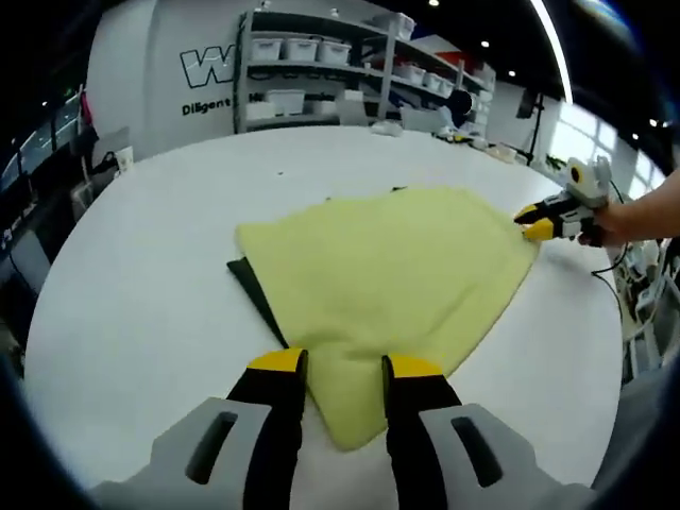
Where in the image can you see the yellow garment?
(381, 281)

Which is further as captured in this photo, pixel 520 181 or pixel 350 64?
pixel 350 64

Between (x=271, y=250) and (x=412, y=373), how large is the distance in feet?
0.488

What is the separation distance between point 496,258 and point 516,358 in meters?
0.124

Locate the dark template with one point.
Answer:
[255,298]

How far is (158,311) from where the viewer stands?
0.420 ft

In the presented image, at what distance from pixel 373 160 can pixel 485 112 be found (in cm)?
499.5

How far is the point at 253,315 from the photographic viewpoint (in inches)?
5.60

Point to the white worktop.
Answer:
[137, 287]

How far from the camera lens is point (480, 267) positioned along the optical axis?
198 millimetres

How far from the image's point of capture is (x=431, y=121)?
134.0 centimetres

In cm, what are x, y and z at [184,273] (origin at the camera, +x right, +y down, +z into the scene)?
(-14.1, 1.7, 16.2)

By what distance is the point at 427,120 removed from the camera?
131.2cm

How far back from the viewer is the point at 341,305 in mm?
150

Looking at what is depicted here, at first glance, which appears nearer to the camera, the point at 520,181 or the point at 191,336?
the point at 191,336

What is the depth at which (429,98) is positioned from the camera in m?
2.946

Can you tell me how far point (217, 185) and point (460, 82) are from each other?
12.662 ft

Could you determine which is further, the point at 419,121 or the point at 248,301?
the point at 419,121

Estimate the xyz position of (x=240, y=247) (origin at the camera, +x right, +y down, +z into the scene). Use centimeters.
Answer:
(-9.8, -0.6, 19.7)

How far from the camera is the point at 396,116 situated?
280.7 centimetres
